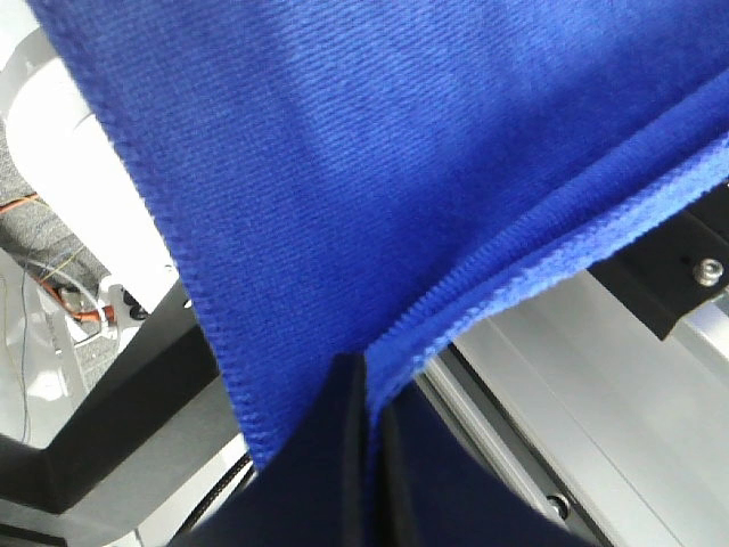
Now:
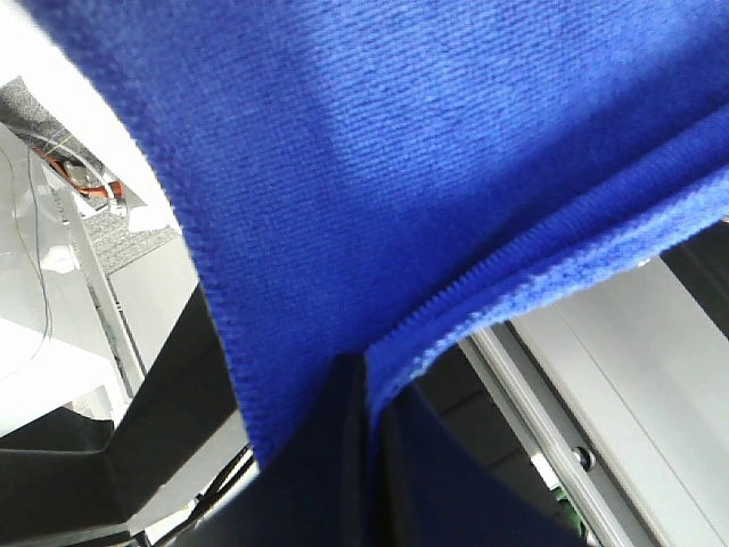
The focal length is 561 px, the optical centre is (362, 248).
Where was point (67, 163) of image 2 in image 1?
[63, 289]
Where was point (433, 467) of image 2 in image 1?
on the gripper
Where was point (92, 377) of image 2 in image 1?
hidden
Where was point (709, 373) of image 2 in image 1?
[665, 397]
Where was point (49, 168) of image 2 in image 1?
[44, 291]
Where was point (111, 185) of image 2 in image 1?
[104, 309]
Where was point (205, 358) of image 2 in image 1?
[151, 367]
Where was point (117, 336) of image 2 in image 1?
hidden
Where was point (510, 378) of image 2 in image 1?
[476, 424]
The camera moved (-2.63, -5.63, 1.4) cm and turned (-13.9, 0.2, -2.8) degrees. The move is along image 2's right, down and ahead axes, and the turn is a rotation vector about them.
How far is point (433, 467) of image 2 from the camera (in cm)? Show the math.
Same point in image 1: it moves with the camera, so can't triangulate
Depth: about 7.6 cm
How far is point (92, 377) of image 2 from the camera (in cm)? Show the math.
Same point in image 1: hidden, so can't triangulate
Depth: about 87.7 cm
